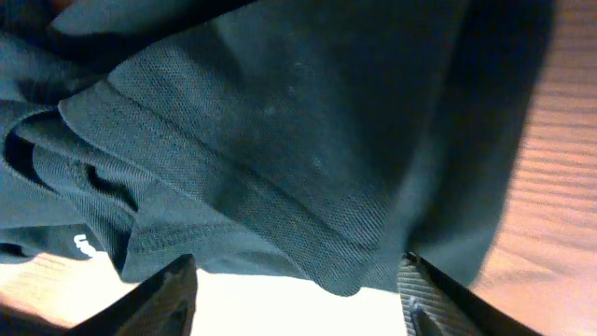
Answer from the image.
If the gripper moves right in the camera's view, relative to the white logo is it heading toward it or away from it?
[A] away from it [B] toward it

A

Which side should I shove the white logo from, left or right, so it slides out of the frame across the closer side edge?
[A] right [B] left

A

